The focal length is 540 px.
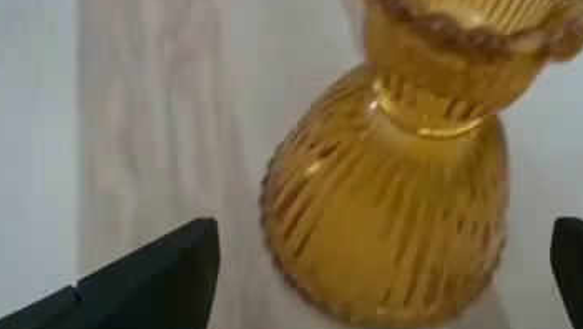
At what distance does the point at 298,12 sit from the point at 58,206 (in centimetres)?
10.7

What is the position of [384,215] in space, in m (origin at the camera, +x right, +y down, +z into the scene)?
(0.021, 0.011, 0.120)

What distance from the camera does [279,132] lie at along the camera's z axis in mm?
177

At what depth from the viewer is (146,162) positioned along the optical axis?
17.1cm

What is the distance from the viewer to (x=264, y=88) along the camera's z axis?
0.186 metres

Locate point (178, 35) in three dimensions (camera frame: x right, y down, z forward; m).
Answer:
(-0.040, -0.046, 0.196)

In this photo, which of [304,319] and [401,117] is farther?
[304,319]

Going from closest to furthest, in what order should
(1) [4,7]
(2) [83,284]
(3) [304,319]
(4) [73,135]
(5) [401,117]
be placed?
(2) [83,284] < (5) [401,117] < (3) [304,319] < (4) [73,135] < (1) [4,7]

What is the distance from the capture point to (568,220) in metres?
0.100

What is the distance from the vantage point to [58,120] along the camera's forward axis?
17.7 cm

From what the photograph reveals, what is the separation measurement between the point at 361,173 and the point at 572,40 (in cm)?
5.2

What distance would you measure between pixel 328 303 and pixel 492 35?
0.087m

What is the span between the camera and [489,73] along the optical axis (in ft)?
0.272

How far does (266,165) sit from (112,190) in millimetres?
47

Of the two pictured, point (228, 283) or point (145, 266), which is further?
point (228, 283)

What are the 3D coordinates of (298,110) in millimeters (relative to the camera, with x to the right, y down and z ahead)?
(3, -18, 181)

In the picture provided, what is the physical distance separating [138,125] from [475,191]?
11.0cm

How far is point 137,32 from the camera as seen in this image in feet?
0.644

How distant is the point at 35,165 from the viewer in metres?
0.170

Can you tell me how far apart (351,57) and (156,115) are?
0.070 meters

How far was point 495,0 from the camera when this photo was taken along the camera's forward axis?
0.301 ft

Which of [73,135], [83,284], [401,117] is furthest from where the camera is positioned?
[73,135]

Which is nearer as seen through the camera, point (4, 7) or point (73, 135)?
point (73, 135)
